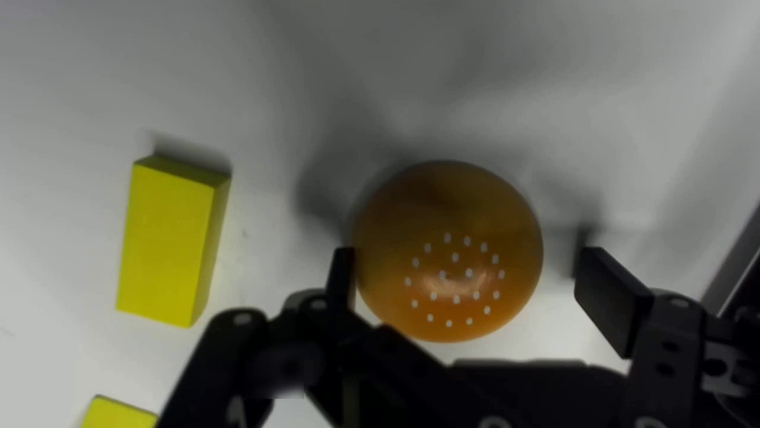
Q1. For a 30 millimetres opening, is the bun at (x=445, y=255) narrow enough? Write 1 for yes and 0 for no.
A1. 0

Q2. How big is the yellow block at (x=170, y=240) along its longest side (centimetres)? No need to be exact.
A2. 6 centimetres.

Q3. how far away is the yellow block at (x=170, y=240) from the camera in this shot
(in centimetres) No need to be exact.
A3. 15 centimetres.

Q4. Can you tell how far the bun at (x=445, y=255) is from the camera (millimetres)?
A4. 140 millimetres.

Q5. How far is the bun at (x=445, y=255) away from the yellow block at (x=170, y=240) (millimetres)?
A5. 93 millimetres.

